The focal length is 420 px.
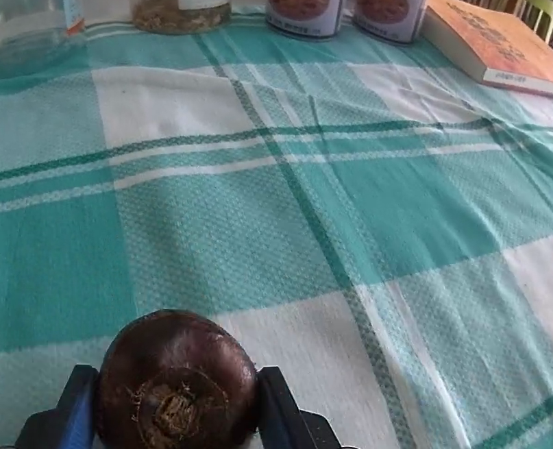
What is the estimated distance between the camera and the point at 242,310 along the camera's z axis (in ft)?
0.49

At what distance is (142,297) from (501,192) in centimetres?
20.8

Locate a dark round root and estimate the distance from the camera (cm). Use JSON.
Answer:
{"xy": [178, 406], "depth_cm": 9.3}

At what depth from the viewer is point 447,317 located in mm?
164

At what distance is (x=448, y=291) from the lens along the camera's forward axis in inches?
6.80

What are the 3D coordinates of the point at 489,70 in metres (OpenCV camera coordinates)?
(0.187, -0.131, 0.312)

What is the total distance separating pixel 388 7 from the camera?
321 millimetres

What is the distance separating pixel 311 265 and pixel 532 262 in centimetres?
12.9

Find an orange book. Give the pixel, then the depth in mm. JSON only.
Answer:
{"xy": [502, 48], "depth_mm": 346}

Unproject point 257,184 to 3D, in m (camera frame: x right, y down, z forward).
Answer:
(-0.008, -0.018, 0.192)

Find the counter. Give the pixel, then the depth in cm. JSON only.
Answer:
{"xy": [317, 226], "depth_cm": 18.1}

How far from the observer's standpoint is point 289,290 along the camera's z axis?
159 millimetres

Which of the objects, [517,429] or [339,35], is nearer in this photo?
[517,429]

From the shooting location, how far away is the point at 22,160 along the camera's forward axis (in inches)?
7.10

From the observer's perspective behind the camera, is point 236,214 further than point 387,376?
Yes

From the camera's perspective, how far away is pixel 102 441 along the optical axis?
3.62 inches

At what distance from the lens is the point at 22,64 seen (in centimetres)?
23.5

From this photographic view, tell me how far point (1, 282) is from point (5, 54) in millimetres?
191

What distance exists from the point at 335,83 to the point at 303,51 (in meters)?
0.04

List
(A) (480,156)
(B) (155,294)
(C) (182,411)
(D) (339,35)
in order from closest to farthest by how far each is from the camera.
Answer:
(C) (182,411) < (B) (155,294) < (A) (480,156) < (D) (339,35)
